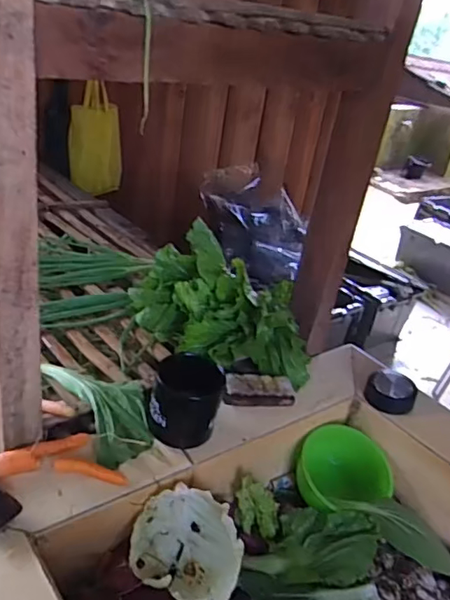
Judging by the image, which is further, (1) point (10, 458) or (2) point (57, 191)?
(2) point (57, 191)

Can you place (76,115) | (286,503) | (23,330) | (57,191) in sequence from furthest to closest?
1. (76,115)
2. (57,191)
3. (286,503)
4. (23,330)

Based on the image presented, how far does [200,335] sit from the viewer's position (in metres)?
0.792

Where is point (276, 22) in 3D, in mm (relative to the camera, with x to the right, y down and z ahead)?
(51, -279, 547)

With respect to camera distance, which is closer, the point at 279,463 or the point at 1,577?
the point at 1,577

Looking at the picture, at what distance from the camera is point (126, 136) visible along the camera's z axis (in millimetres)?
2458

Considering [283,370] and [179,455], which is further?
[283,370]

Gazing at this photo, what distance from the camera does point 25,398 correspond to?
1.876 ft

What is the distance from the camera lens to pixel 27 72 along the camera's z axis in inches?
16.73

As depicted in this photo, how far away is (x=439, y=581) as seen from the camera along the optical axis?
72.3cm

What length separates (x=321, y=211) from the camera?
0.772 m

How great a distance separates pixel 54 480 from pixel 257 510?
0.278 metres

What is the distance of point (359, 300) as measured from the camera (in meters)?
2.539

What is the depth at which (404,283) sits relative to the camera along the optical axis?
2713 millimetres

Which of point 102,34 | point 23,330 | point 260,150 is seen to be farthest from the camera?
point 260,150

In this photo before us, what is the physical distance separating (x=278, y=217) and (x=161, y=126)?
2.292 ft

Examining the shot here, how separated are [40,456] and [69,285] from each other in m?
0.421

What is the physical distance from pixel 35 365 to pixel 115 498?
0.173 m

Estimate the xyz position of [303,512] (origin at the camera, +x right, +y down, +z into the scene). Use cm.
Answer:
(10.9, 29.6, 74.7)

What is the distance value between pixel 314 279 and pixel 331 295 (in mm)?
35

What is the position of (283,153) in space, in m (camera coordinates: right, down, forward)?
(0.285, -0.717, 2.656)

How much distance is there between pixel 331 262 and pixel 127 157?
1917 mm

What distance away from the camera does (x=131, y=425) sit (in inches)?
26.37
